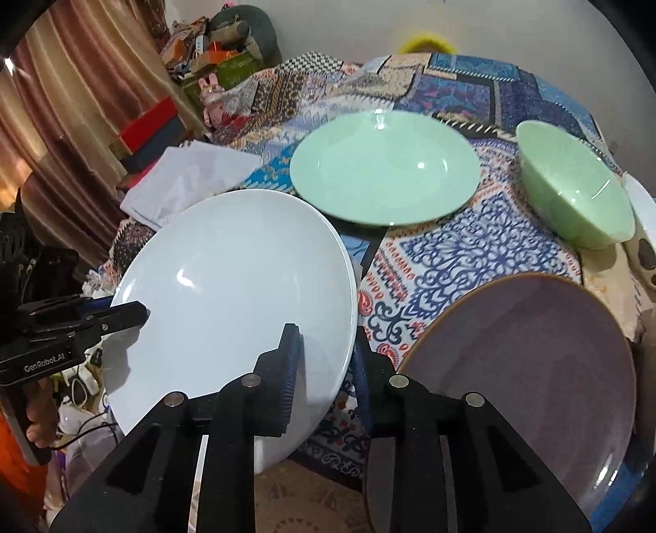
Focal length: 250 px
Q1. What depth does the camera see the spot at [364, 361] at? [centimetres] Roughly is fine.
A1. roughly 9 centimetres

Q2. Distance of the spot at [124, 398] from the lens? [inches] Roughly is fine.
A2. roughly 5 inches

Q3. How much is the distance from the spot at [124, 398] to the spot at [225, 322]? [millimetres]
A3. roughly 101 millimetres

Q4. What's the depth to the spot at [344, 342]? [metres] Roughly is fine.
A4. roughly 0.11 metres

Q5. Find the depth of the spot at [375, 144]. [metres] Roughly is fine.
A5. roughly 0.24 metres

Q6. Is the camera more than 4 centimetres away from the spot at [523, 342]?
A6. yep

